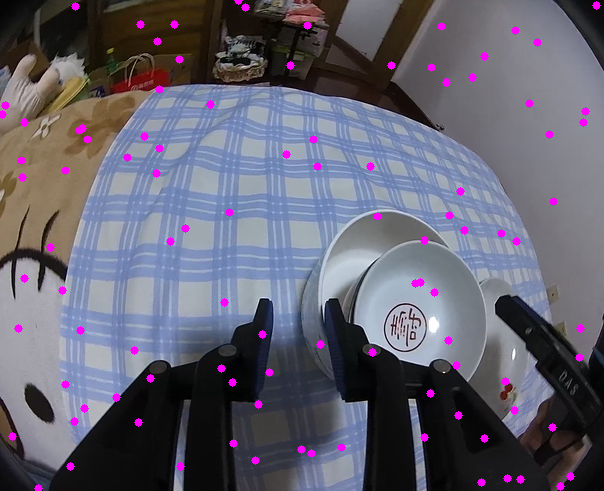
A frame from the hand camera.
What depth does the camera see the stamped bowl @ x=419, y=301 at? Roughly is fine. 17 centimetres
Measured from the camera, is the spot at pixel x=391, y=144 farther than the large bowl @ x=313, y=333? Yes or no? Yes
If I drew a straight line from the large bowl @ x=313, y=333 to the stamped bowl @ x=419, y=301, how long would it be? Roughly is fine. 10 centimetres
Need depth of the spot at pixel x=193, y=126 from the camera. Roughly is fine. 25 centimetres
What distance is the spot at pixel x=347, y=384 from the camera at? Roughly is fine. 7 centimetres
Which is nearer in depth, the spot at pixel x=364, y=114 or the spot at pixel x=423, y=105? The spot at pixel x=364, y=114
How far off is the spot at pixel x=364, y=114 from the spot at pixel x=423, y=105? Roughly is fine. 166 centimetres
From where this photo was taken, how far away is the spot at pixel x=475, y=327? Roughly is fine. 14 centimetres
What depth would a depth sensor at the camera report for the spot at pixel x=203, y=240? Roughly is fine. 19 centimetres
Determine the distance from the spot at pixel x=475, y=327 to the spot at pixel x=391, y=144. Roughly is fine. 30 centimetres
